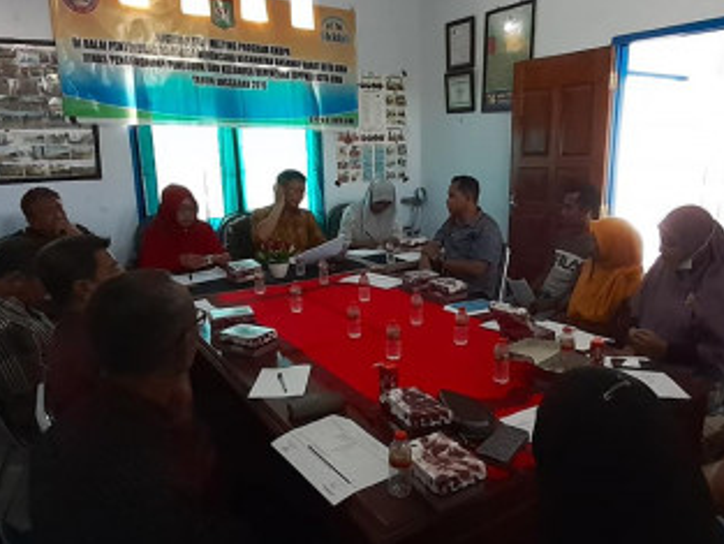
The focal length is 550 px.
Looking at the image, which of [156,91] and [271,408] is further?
[156,91]

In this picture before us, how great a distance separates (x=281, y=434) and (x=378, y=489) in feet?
1.24

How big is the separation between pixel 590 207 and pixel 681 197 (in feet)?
5.67

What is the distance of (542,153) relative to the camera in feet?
13.6

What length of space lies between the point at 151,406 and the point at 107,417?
9 centimetres

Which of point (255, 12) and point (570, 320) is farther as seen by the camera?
point (255, 12)

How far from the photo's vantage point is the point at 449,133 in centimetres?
521

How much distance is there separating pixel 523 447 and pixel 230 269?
2.25 meters

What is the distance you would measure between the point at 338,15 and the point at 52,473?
471 cm

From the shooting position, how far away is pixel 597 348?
5.89 ft

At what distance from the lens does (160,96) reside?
442 centimetres

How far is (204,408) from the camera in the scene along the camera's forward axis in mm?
2083

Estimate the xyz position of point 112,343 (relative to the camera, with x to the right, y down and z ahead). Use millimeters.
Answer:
(-496, 145, 1188)

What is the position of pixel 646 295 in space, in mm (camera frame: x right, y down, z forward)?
(1216, 99, 2229)

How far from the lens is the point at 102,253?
182 centimetres

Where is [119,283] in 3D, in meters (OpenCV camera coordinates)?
(-0.51, 0.02, 1.25)

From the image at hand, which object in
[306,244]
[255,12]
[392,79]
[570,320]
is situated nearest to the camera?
[570,320]

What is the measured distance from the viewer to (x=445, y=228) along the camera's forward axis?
147 inches

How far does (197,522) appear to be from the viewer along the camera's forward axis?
3.44 feet

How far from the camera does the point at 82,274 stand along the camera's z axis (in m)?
1.74

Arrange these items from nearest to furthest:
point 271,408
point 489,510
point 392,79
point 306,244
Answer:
point 489,510 → point 271,408 → point 306,244 → point 392,79

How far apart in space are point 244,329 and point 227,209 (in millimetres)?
2998

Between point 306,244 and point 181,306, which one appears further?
point 306,244
